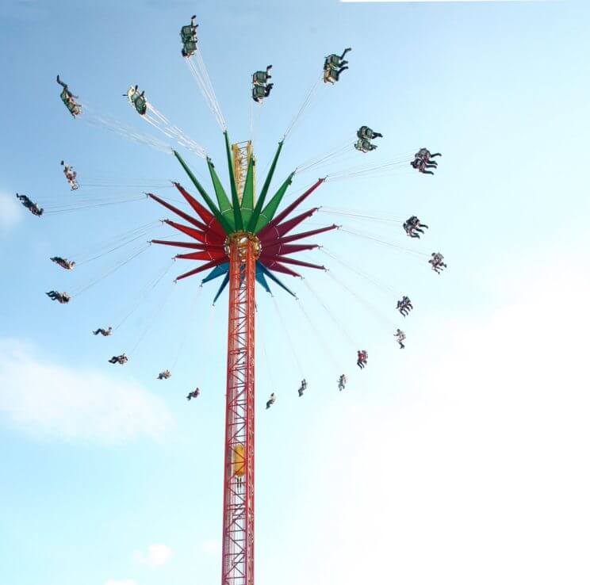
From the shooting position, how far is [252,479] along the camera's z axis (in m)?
40.9

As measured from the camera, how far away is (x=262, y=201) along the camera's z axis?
42.8m

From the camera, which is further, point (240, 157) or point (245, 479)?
point (240, 157)

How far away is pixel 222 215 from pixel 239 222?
1189mm

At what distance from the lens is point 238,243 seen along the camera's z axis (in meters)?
44.8

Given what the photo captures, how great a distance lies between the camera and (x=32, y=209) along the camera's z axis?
42.4 meters

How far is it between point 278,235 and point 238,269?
3124mm

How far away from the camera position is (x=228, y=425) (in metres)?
42.6

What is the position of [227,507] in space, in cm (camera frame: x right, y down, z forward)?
(-349, 1121, 4022)

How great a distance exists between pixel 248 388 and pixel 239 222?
30.7ft

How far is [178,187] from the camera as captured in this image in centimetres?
4219

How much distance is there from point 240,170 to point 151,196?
879 cm

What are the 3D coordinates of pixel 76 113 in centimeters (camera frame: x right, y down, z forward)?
(-1216, -996, 4300)

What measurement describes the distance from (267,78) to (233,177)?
5.83m

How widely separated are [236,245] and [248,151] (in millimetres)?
8559

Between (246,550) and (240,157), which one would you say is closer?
(246,550)

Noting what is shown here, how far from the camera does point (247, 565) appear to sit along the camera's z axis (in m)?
38.3

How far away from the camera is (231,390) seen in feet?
143

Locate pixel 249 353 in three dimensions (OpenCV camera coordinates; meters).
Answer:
(-2.60, 3.50, 44.03)

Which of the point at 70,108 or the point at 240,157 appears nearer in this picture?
the point at 70,108

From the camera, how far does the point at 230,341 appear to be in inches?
1761
